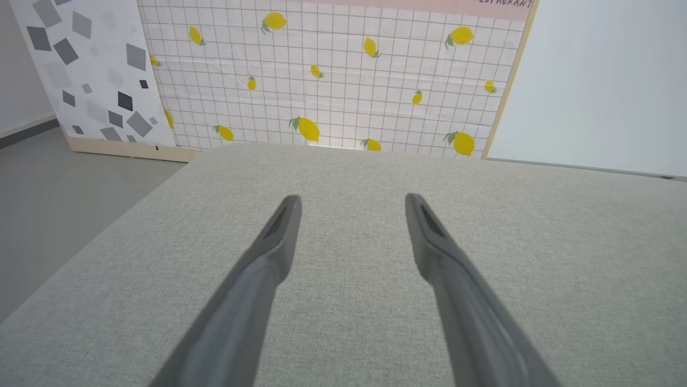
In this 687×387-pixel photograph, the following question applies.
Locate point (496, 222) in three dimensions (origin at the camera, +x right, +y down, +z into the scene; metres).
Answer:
(0.183, 0.046, 0.310)

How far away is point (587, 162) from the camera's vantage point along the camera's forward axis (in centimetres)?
109.6

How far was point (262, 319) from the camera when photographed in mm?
69

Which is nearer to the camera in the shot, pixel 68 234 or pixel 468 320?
pixel 468 320

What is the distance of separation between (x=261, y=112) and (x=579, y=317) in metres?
0.986

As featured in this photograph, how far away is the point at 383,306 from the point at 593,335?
0.567 ft

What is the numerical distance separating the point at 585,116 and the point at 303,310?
4.295 feet

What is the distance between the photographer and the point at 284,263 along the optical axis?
8.2 cm

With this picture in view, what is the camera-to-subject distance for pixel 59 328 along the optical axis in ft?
0.649

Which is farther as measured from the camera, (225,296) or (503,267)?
(503,267)

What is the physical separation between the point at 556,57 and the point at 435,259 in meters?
1.180

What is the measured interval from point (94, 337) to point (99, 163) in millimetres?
1270

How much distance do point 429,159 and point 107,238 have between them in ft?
1.536

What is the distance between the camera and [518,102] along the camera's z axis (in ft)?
3.205

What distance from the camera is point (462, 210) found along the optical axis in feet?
1.072

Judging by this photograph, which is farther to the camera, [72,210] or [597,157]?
[597,157]

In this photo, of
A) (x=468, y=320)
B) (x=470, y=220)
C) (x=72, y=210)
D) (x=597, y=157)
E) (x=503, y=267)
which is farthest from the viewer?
(x=597, y=157)

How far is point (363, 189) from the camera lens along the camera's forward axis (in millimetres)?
360

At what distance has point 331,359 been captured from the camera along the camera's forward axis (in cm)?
18.7

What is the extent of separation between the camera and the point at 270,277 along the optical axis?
0.247 ft

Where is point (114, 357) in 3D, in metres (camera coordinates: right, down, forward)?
(-0.171, 0.129, 0.182)

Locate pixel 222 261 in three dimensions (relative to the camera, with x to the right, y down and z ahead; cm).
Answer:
(-11.8, 7.5, 25.3)

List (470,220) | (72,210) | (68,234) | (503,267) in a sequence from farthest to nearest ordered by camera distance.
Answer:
(72,210) > (68,234) > (470,220) > (503,267)
